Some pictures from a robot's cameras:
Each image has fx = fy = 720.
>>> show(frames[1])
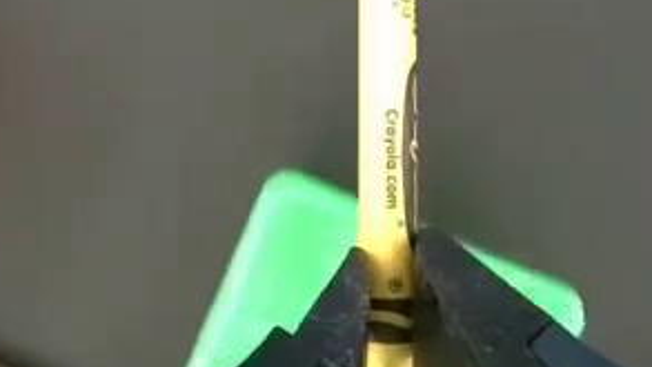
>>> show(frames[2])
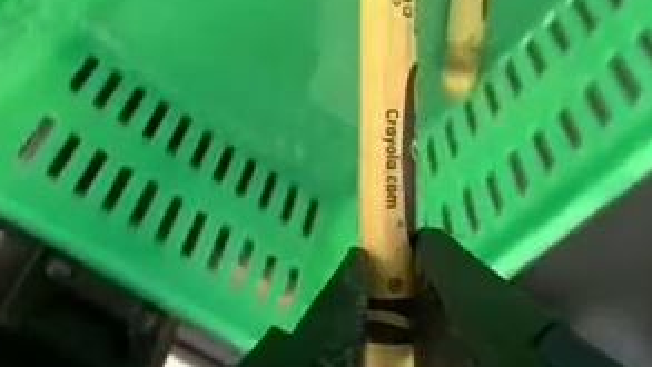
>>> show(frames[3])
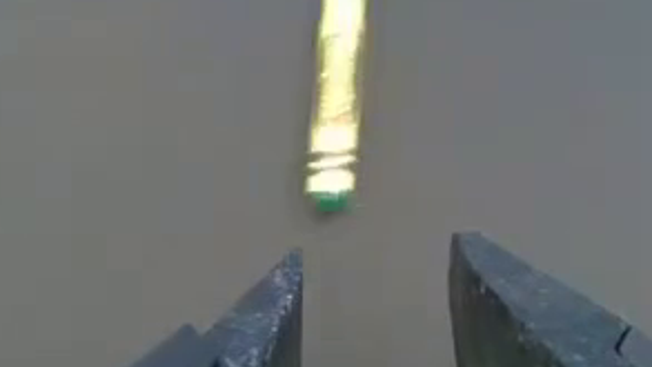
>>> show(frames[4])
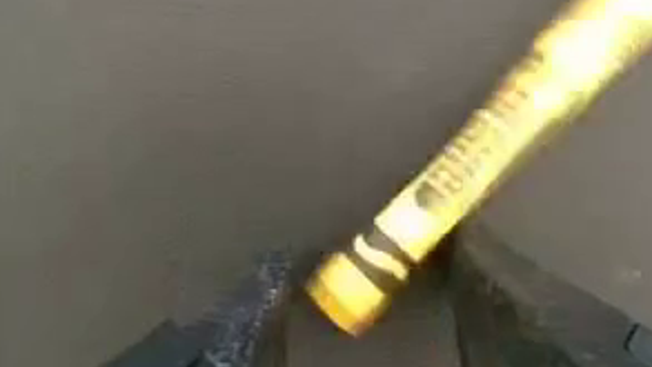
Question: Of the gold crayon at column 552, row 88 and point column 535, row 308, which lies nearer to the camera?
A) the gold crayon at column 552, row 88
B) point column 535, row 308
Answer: B)

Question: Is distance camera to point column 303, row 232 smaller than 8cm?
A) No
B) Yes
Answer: A)

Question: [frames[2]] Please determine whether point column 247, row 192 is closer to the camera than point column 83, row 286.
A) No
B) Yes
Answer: A)

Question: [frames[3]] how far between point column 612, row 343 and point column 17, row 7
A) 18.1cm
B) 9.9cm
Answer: A)

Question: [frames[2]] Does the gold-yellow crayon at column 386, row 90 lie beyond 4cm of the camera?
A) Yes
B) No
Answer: A)

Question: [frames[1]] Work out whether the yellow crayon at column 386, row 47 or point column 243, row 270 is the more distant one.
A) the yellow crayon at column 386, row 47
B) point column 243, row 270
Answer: B)

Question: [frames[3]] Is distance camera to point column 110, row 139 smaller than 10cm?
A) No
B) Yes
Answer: A)

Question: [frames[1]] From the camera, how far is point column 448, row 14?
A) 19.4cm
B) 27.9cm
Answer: B)

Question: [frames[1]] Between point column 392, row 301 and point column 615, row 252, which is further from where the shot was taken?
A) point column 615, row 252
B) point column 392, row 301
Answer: A)

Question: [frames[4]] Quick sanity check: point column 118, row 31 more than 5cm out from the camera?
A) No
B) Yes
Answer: B)

